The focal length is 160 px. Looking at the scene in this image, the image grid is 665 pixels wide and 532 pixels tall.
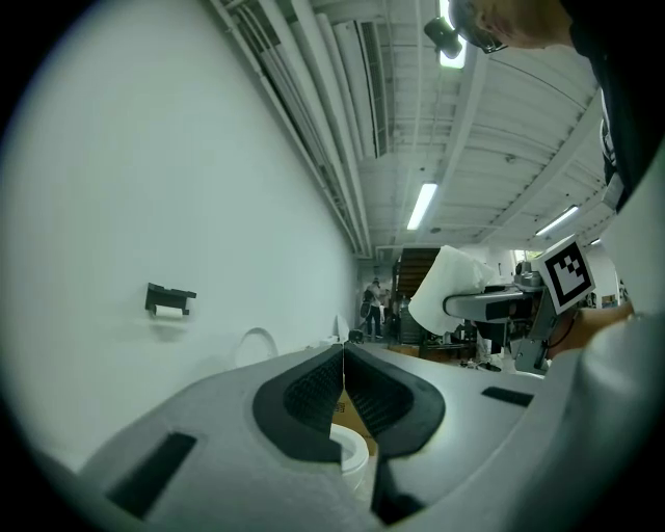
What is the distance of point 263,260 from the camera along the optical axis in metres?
1.042

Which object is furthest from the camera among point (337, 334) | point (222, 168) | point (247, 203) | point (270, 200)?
point (337, 334)

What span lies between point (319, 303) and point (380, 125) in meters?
2.124

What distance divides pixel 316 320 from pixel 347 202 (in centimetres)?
164.4

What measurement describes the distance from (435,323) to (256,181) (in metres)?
1.195

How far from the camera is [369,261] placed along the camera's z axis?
473.3 cm

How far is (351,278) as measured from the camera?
394.4 centimetres

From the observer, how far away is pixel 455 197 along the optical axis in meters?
2.161

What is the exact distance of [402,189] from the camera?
2234 mm

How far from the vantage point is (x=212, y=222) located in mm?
657

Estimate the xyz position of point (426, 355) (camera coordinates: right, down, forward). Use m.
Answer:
(1.911, 1.906, 2.788)

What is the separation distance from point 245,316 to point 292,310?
1.841ft

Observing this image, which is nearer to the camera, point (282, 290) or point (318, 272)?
point (282, 290)

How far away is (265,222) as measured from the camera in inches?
41.46

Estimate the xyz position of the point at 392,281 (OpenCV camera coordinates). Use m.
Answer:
(1.645, 0.447, 4.433)

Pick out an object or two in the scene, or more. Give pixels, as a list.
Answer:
- holder [169,300]

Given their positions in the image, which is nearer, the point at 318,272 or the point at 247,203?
the point at 247,203

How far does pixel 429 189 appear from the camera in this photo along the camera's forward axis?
1677 millimetres
